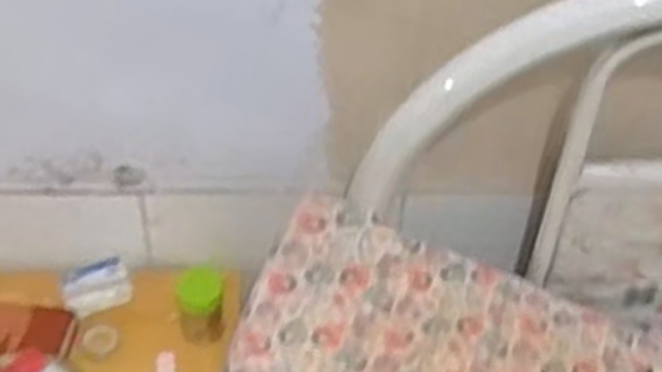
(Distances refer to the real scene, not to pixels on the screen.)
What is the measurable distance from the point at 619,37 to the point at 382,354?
0.398m

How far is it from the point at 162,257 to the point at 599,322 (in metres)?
0.530

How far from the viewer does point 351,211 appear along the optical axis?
108.1 centimetres

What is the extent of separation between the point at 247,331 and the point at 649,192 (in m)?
0.462

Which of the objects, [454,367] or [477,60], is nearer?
[477,60]

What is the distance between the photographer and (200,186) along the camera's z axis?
1.210m

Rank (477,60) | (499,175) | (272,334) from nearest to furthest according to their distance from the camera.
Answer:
(477,60) < (272,334) < (499,175)

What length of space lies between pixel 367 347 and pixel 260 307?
12.2 cm

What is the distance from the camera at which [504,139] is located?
3.770 feet

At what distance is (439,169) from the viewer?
3.869ft

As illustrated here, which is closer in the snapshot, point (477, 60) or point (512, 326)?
point (477, 60)

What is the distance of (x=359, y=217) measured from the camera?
108.3 cm

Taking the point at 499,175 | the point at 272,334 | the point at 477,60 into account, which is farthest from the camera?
the point at 499,175

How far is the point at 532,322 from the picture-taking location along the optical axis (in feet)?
3.703

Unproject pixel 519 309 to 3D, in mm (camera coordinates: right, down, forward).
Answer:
(209, 137, 1131)

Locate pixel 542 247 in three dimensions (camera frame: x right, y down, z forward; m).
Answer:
(0.246, 0.072, 1.184)

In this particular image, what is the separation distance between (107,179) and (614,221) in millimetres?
580

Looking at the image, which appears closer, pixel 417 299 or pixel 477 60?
pixel 477 60

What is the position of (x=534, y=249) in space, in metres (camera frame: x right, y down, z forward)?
(0.239, 0.075, 1.199)

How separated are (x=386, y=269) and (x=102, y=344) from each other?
13.83 inches

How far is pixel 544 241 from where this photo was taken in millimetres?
1177

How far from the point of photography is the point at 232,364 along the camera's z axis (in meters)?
1.083

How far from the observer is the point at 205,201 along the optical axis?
4.107 ft
